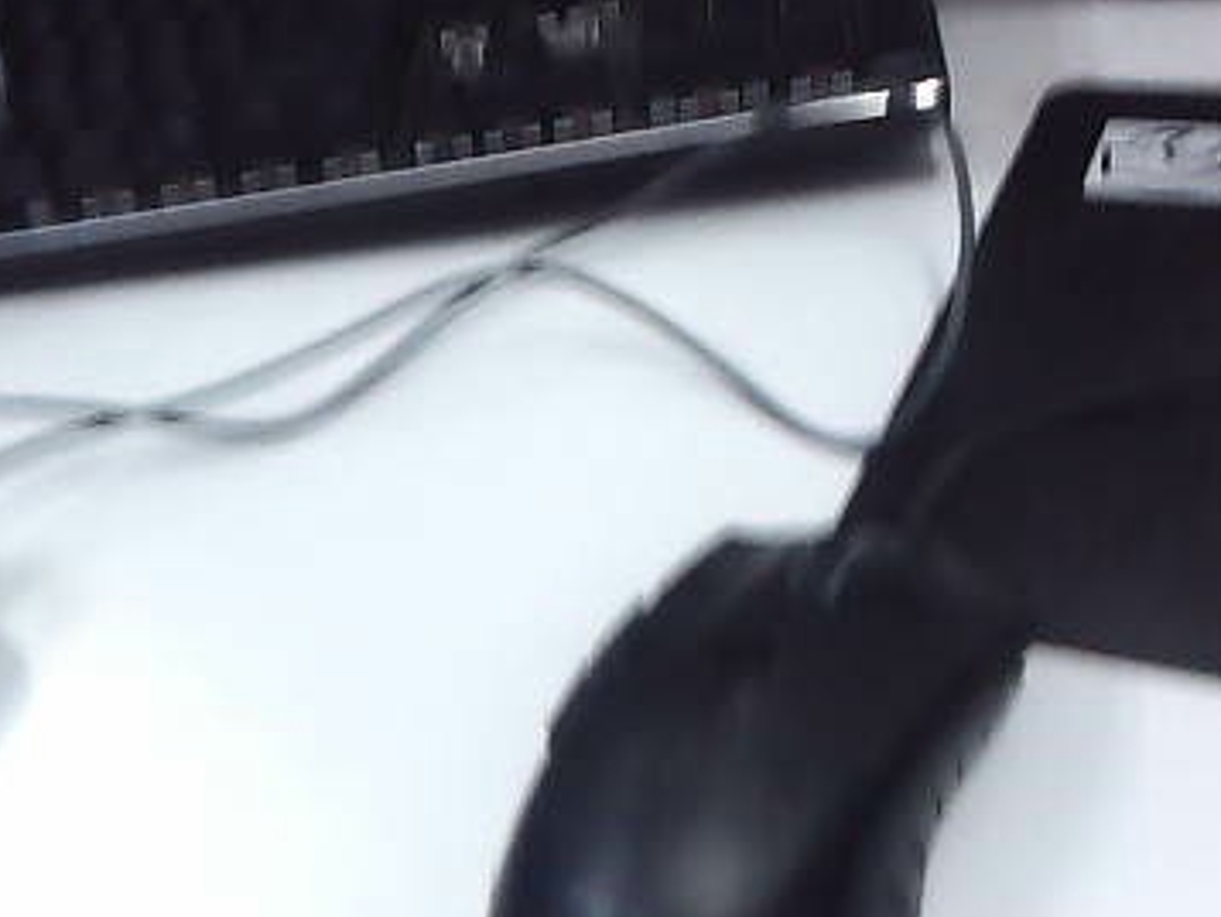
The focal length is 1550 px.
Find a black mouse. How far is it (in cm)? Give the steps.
Location: (706, 911)
Endpoints: (542, 774), (918, 898)
Size in the image = √((918 - 542)² + (898 - 774)²) = 396 px
Real size ≈ 5.9 cm
Distance from the camera = focal length · real size / size in the image = 1550 · 5.9 / 396 = 23.1 cm
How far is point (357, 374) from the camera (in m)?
0.390
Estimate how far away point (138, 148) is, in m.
0.429
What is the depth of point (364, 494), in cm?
35.3
